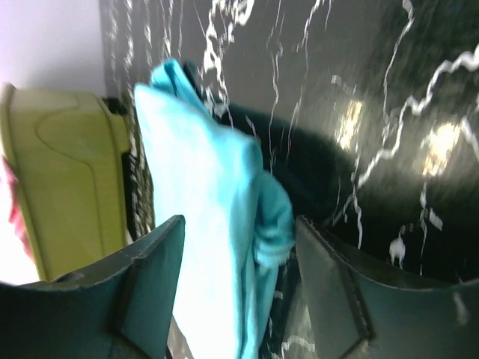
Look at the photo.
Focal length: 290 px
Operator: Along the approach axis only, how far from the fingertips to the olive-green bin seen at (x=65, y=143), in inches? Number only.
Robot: 9.8
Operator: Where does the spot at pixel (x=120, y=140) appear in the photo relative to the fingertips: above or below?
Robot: above
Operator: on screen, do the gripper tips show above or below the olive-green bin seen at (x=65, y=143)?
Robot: below
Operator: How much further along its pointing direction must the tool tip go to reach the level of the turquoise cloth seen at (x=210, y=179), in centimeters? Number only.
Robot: 2.8
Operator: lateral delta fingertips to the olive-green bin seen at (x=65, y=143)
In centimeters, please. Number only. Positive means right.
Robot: -26.7
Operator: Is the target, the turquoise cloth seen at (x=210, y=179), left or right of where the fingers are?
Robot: left
